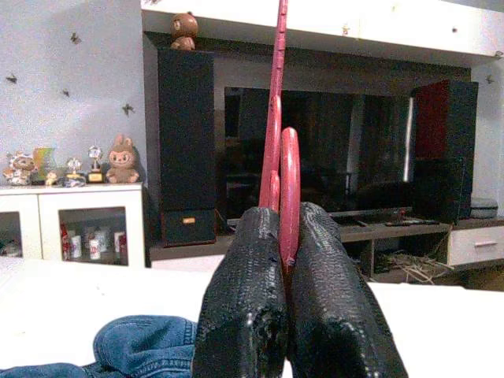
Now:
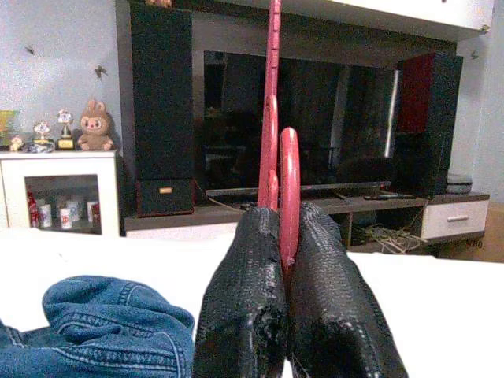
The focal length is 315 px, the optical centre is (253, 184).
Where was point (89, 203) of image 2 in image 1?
[116, 234]
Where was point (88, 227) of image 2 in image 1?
[115, 257]
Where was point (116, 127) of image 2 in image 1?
[141, 161]
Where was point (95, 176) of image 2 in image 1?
[123, 207]
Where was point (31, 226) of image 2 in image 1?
[63, 257]
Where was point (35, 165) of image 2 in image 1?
[69, 199]
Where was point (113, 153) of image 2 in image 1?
[139, 185]
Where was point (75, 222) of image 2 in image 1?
[102, 252]
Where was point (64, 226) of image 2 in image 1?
[92, 256]
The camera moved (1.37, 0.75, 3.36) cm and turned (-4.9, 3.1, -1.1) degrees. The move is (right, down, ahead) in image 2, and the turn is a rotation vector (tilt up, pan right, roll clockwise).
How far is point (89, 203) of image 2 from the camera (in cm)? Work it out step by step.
Match in image 1: (116, 234)
Lens distortion: small
Corrected for the turn = (116, 234) rotated by (4.9, -3.1, 1.1) degrees = (96, 205)
Disparity in x = 96 - 89 = 7 px, too small to triangulate
Depth by eye ≈ 128.0 cm
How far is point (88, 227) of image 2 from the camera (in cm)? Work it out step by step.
Match in image 1: (115, 257)
Lens distortion: small
Corrected for the turn = (115, 257) rotated by (4.9, -3.1, 1.1) degrees = (95, 228)
Disparity in x = 95 - 88 = 7 px, too small to triangulate
Depth by eye ≈ 124.7 cm
